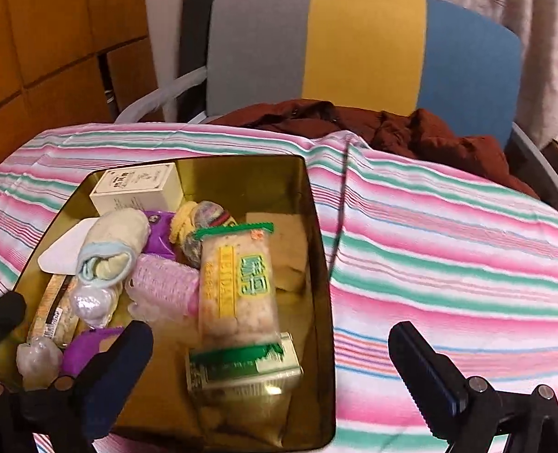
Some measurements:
> How far away does the point at <411, 428> sit from the point where this was shot in metres? Roughly is fine.
0.16 m.
> The gold metal tin @ <253, 175>: how much farther than the pink ridged roll @ <168, 285> in metres? Roughly is fine.
0.12 m.
> What is the direct line distance between the pink ridged roll @ <168, 285> and the rolled towel @ <113, 248> in metres? Roughly is fine.
0.05 m.
> How much farther away does the dark red garment @ <409, 133> sit than the rolled towel @ <113, 248> in metres? Roughly is fine.
0.48 m.
